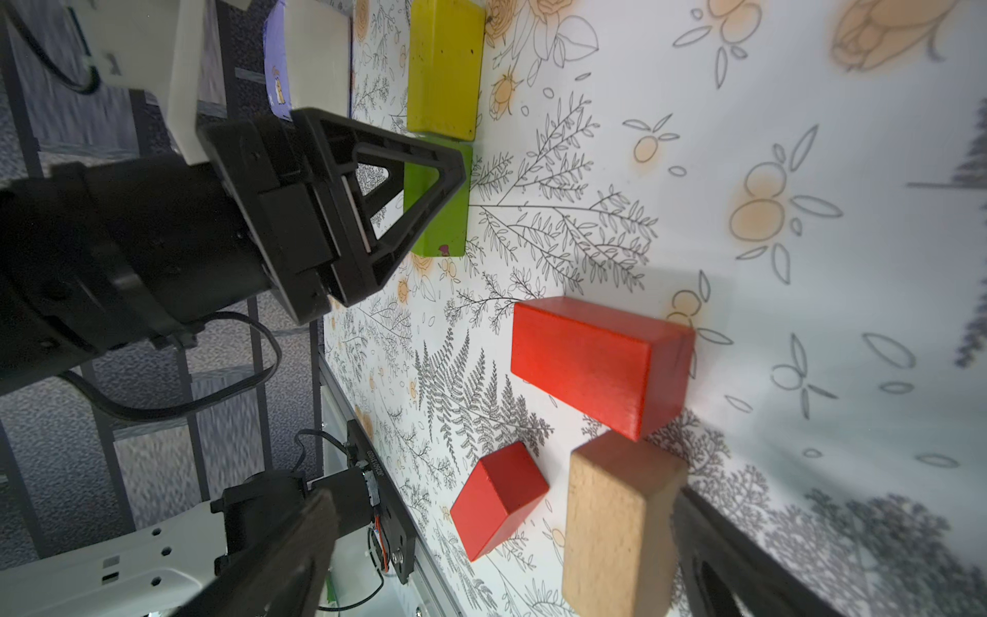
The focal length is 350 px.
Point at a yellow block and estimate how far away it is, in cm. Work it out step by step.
Position in the image: (447, 22)
Opposite edges: (409, 68), (480, 70)
Span in pixels = sqrt((480 - 409)^2 + (70 - 68)^2) = 71 px
Real span ≈ 3.8 cm
Depth = focal length * real span / span in pixels = 350 * 3.8 / 71 = 18.7 cm
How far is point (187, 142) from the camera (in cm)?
11.2
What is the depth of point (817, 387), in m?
0.092
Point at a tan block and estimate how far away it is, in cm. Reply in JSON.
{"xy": [625, 476], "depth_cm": 11.0}
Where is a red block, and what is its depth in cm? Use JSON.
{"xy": [608, 358], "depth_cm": 10.8}
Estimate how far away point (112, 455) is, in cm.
49.2
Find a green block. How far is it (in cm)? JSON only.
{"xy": [443, 238], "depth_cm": 20.6}
